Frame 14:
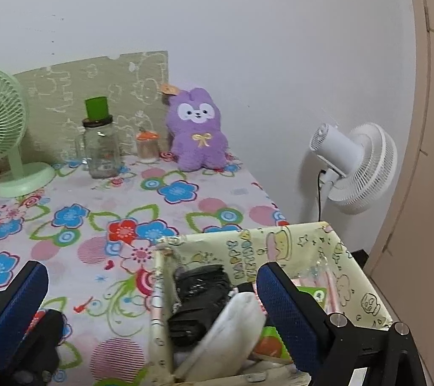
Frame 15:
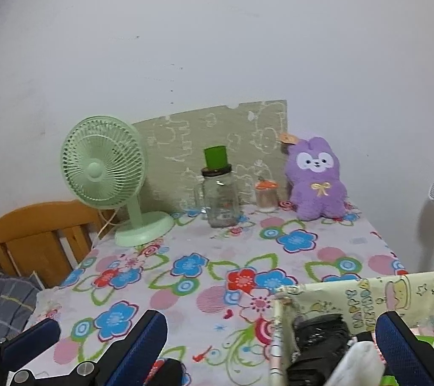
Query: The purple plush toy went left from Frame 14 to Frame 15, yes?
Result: No.
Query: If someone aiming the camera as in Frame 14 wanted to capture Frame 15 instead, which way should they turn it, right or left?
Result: Left.
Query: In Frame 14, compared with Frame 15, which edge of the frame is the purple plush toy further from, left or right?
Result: Right.
